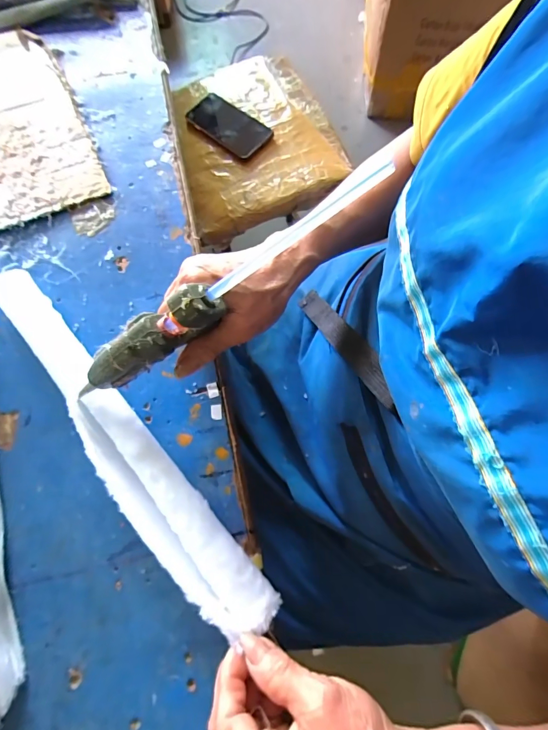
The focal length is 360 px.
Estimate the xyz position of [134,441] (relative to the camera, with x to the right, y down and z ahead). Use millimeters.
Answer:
(-100, 54, 277)

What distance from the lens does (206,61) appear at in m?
1.323

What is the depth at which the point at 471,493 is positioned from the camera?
0.605ft

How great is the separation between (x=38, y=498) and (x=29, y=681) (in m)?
0.113

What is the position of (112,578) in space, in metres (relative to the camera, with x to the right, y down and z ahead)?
(-0.114, 0.151, 0.281)

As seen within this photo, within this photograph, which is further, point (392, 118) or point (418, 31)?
point (392, 118)

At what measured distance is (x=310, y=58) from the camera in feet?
4.007

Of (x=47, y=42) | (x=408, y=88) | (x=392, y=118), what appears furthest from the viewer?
(x=392, y=118)

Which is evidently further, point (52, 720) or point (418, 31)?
point (418, 31)

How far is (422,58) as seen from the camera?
96.5 cm

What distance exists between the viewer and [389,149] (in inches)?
12.12

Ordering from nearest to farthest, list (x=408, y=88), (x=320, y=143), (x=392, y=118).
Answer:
(x=320, y=143) → (x=408, y=88) → (x=392, y=118)

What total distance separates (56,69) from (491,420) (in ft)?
1.848

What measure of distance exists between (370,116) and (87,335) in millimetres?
1294

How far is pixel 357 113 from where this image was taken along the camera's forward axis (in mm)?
1169

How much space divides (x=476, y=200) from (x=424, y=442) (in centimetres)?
13.2

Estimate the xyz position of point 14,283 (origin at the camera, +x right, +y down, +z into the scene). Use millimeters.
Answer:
(-219, -72, 321)

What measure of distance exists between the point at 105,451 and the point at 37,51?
1.552 feet

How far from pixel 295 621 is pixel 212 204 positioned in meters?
0.610

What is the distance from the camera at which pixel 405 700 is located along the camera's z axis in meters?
0.754

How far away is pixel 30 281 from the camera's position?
326 mm

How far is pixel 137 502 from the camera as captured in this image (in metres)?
0.266

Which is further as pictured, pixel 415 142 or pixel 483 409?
pixel 415 142
